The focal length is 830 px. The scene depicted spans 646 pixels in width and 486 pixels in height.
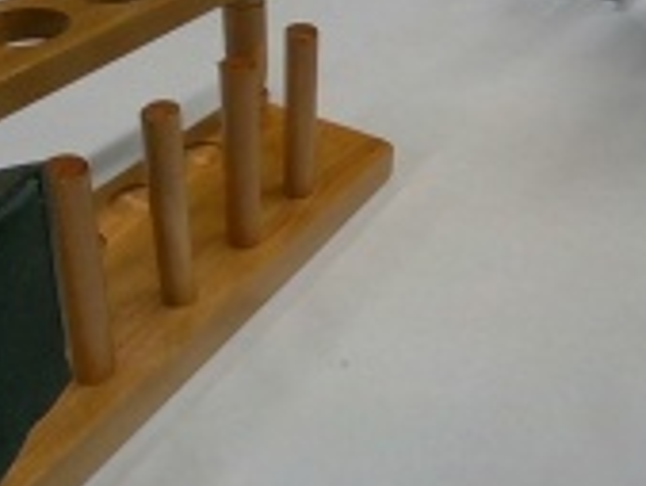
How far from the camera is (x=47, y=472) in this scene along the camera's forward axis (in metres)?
0.189

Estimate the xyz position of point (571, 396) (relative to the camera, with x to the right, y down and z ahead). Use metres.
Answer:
(0.067, 0.041, 0.223)

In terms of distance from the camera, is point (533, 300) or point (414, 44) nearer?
point (533, 300)

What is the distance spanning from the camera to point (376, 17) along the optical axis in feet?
1.378

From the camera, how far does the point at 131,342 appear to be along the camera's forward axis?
0.217 m

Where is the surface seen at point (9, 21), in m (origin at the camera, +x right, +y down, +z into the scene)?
(-0.077, -0.055, 0.205)

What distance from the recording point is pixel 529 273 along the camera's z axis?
26.1 cm

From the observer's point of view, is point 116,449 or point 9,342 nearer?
point 9,342

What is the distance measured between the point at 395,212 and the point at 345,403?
8.6 cm

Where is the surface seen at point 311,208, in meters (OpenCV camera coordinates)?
(-0.003, -0.011, 0.264)

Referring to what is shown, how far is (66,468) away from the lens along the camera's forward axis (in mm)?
194

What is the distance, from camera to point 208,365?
0.758 ft

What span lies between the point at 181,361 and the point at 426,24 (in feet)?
0.835

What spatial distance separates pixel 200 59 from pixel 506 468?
0.243 meters

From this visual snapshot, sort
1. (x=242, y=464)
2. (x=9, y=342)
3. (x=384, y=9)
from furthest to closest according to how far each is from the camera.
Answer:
(x=384, y=9) > (x=242, y=464) > (x=9, y=342)

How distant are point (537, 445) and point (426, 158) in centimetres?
13.4

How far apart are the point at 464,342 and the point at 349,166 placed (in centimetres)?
7.7

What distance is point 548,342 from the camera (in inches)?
9.39

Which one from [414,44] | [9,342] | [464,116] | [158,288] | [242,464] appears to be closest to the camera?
[9,342]

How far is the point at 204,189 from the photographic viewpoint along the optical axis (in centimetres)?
26.9

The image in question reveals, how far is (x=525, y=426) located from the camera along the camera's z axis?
0.215m

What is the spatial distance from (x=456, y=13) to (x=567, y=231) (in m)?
0.187
